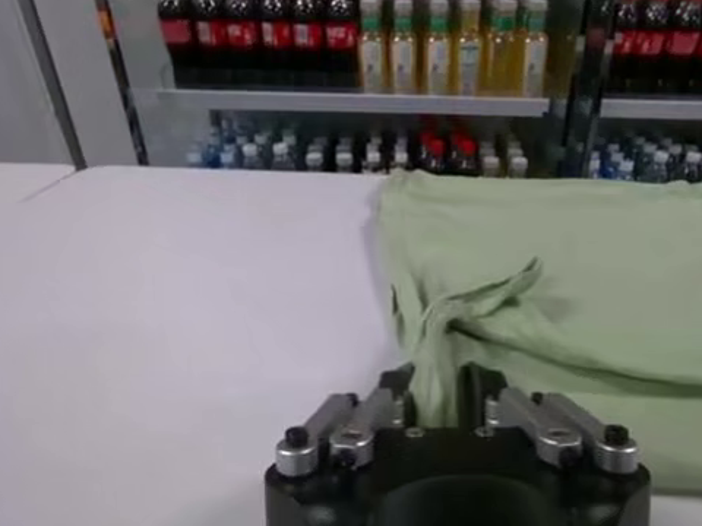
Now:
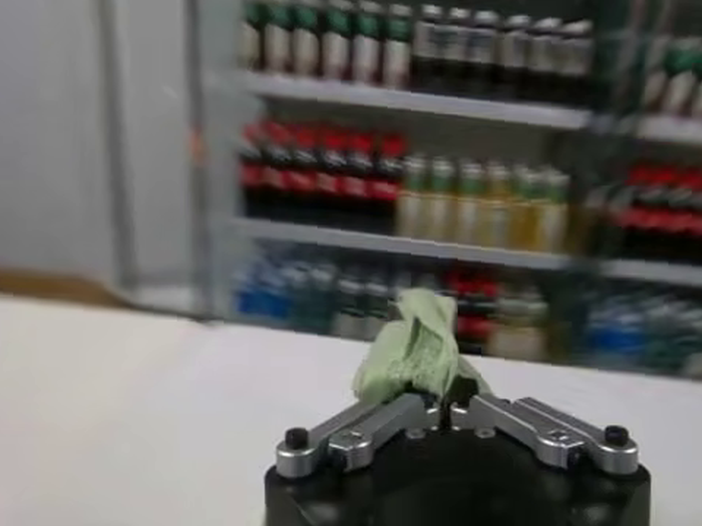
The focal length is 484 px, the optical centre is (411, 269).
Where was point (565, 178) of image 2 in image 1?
[543, 4]
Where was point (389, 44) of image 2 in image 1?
out of view
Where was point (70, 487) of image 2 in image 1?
out of view
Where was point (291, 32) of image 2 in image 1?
out of view
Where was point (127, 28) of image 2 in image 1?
out of view
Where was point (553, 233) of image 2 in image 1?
[537, 71]
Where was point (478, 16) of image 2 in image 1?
out of view
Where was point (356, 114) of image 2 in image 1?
out of view
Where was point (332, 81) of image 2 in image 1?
out of view
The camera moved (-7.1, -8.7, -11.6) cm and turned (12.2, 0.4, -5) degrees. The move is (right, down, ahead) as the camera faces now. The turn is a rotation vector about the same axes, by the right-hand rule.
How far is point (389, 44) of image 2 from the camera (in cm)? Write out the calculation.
In image 1: out of view, so can't triangulate
Estimated depth ≈ 119.4 cm
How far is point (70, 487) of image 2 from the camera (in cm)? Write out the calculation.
In image 1: out of view, so can't triangulate
Estimated depth ≈ 33.8 cm
